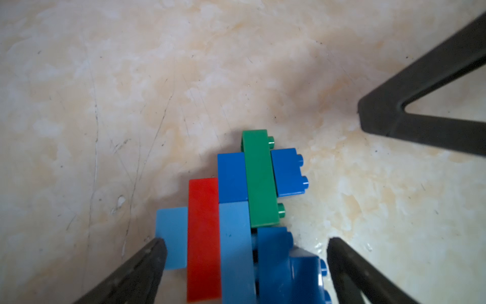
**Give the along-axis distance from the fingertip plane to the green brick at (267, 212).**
0.7 in

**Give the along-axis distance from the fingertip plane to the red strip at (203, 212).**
0.7 in

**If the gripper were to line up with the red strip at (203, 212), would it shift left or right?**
left

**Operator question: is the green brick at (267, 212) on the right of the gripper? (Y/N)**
Y

